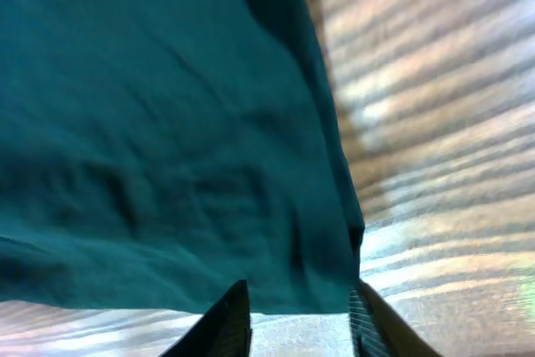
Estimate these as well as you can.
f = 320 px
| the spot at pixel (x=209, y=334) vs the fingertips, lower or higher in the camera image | lower |
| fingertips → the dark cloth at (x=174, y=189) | 0.06 metres |
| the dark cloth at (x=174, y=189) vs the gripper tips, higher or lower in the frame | higher |
